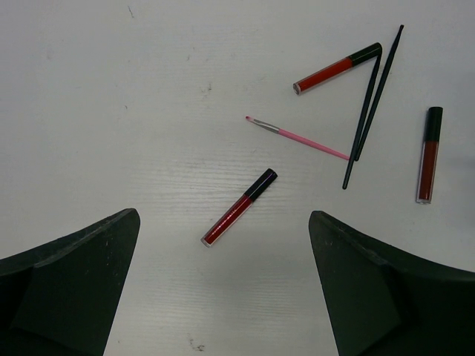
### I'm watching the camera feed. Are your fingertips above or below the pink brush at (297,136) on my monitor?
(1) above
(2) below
(2) below

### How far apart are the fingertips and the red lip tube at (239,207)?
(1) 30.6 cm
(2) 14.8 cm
(2) 14.8 cm

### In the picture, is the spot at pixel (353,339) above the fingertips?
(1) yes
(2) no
(2) no

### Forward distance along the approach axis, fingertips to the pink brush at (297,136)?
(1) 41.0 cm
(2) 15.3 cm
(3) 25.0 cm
(2) 15.3 cm

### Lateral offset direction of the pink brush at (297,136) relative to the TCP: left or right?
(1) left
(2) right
(2) right

